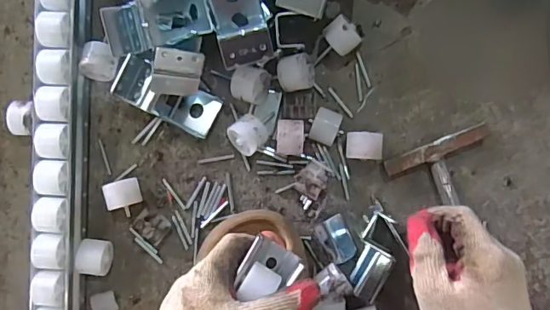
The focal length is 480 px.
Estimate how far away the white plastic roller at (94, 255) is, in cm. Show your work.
Endpoints: (75, 257), (113, 257)
Actual size ~ 3.8 cm
Apparent size = 113 - 75 = 38 px
Depth = focal length * actual size / apparent size = 480 * 3.8 / 38 = 48.0 cm
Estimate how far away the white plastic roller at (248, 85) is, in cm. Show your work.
Endpoints: (230, 78), (268, 89)
Actual size ~ 3.9 cm
Apparent size = sqrt((268 - 230)**2 + (89 - 78)**2) = 40 px
Depth = focal length * actual size / apparent size = 480 * 3.9 / 40 = 46.8 cm
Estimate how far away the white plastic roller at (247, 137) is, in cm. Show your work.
Endpoints: (233, 146), (262, 122)
Actual size ~ 3.7 cm
Apparent size = sqrt((262 - 233)**2 + (146 - 122)**2) = 38 px
Depth = focal length * actual size / apparent size = 480 * 3.7 / 38 = 46.7 cm
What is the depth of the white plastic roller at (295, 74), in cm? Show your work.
Endpoints: (295, 54), (295, 91)
Actual size ~ 3.7 cm
Apparent size = 91 - 54 = 37 px
Depth = focal length * actual size / apparent size = 480 * 3.7 / 37 = 48.0 cm
